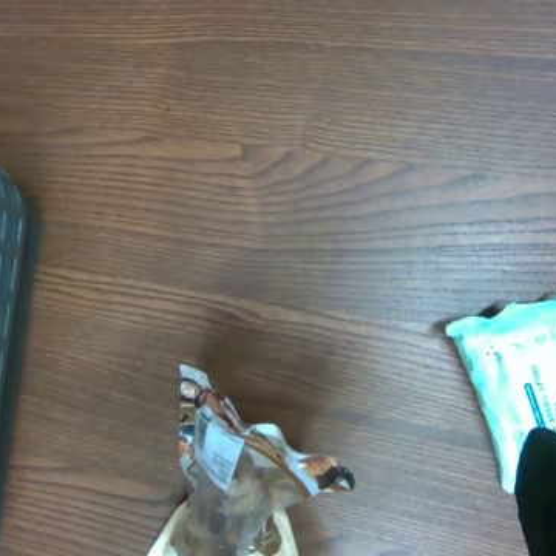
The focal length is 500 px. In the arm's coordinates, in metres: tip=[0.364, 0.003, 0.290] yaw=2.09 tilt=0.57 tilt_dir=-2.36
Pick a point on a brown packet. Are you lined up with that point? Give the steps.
Brown packet: pixel (277, 476)
Spot straight below the gripper: (308, 358)
Gap right in the image ≈ -0.015 m
Gap up in the image ≈ -0.065 m
Image right, in the arm's axes = (cos(yaw), sin(yaw)) = (cos(2.09), sin(2.09)) = (-0.496, 0.868)
Image up, in the arm's axes = (-sin(yaw), cos(yaw)) = (-0.868, -0.496)
Move = gap right × image right + gap up × image up = -0.015 × (-0.496, 0.868) + (-0.065) × (-0.868, -0.496) = (0.064, 0.019) m
New position = tip + move = (0.364, 0.003) + (0.064, 0.019) = (0.428, 0.022) m
Distance to move = √(0.064² + 0.019²) = 0.067 m
Lined up (within 0.02 m)? 0.067 ≥ 0.02, so no
